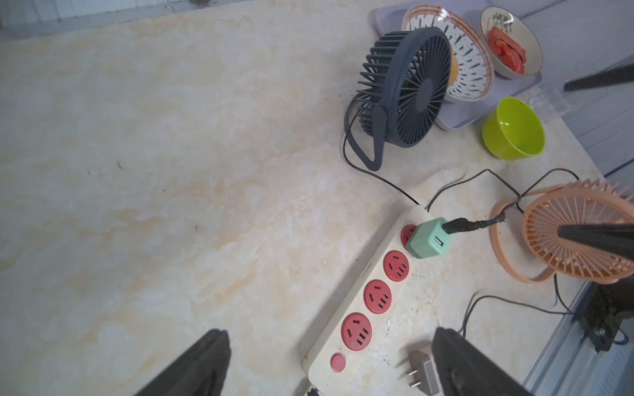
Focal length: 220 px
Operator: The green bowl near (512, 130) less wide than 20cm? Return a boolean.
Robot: true
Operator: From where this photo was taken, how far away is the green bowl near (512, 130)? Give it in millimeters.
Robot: The depth is 425mm.
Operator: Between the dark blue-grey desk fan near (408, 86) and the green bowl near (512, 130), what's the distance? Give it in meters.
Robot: Around 0.312m.
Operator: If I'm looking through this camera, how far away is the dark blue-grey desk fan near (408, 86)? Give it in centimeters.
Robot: The camera is 26.0cm from the dark blue-grey desk fan near (408, 86).
